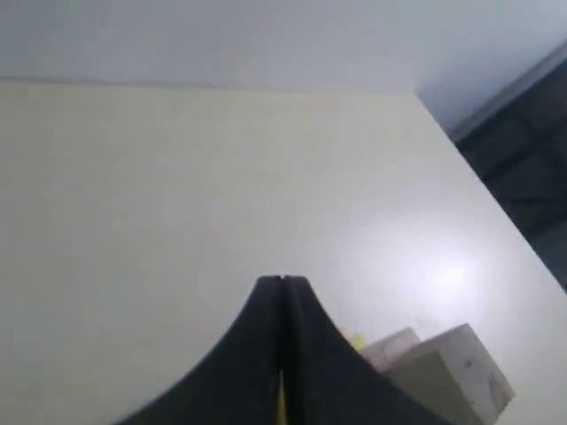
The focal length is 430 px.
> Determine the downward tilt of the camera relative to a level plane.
42°.
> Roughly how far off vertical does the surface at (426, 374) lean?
3°.
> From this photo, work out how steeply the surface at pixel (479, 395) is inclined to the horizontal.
2°.
